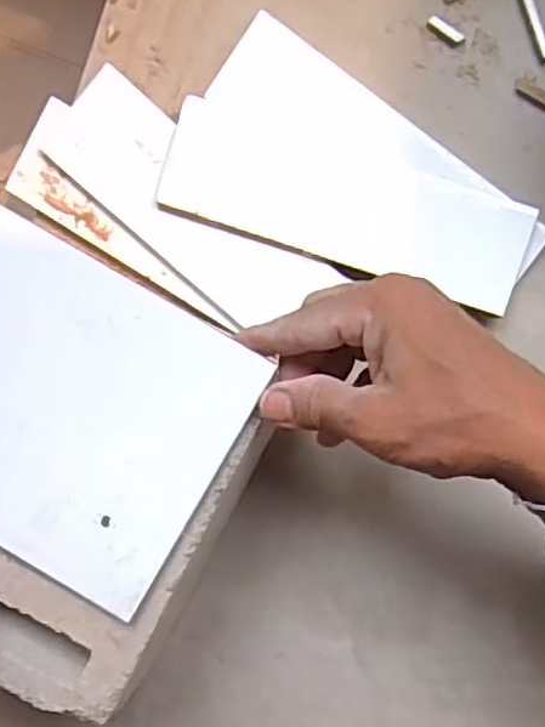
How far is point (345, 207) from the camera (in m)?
0.405
